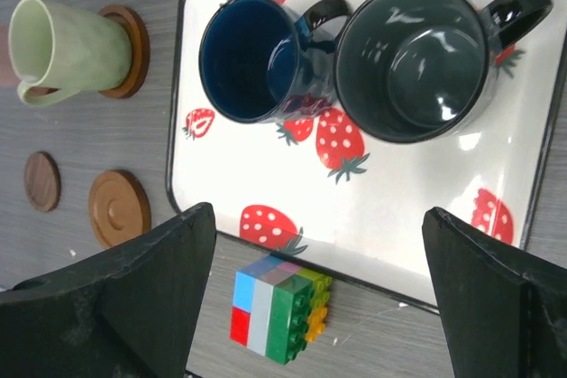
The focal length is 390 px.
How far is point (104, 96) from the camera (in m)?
0.495
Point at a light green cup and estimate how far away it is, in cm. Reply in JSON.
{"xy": [68, 44], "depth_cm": 38.0}
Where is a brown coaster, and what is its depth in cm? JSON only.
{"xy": [119, 207], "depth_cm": 48.4}
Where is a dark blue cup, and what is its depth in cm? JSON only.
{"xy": [265, 53], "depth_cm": 33.8}
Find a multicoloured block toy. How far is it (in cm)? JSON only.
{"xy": [281, 294], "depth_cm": 30.8}
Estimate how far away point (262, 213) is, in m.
0.385
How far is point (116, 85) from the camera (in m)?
0.454
